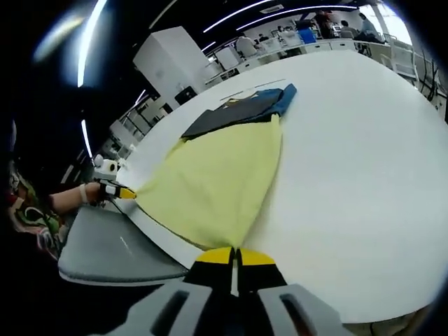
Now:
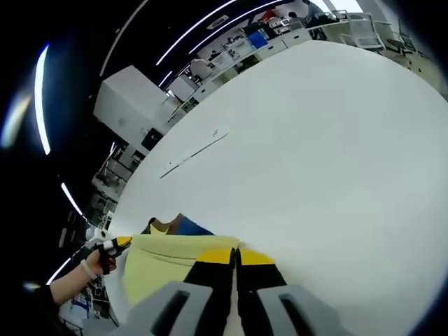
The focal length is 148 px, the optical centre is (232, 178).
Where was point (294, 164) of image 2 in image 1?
[318, 85]
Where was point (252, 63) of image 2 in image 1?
[295, 54]
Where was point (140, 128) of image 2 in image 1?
[177, 83]
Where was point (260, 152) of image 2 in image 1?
[303, 83]
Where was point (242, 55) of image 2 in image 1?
[290, 45]
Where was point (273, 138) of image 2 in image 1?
[309, 80]
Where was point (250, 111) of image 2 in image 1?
[297, 73]
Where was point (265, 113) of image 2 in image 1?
[306, 74]
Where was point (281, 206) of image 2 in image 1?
[312, 92]
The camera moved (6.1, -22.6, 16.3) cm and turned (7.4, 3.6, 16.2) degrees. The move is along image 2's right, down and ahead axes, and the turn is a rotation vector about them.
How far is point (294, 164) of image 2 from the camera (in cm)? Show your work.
In image 1: (318, 85)
Lens distortion: too large to triangulate
Depth by eye ≈ 14.4 cm
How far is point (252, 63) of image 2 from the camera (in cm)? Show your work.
In image 1: (295, 54)
Lens distortion: too large to triangulate
Depth by eye ≈ 344.1 cm
